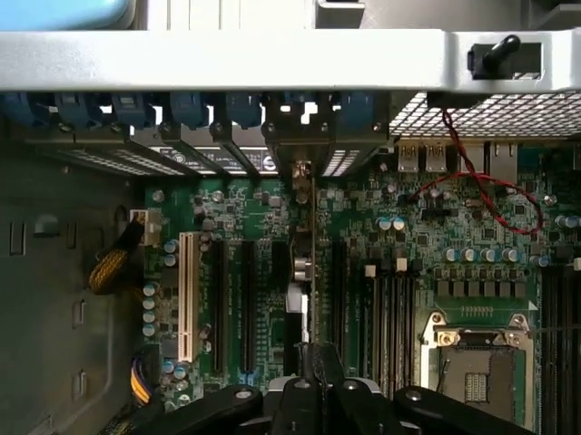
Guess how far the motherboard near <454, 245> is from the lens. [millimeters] About 245 millimeters.
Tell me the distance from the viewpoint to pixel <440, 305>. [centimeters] About 24.5 centimeters.
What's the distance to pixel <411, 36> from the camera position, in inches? Around 3.8 inches.
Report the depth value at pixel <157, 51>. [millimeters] 97 millimeters from the camera.
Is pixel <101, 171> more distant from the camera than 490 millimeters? Nope.
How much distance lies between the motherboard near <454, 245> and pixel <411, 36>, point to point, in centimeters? Somewhere around 18.2 centimeters.
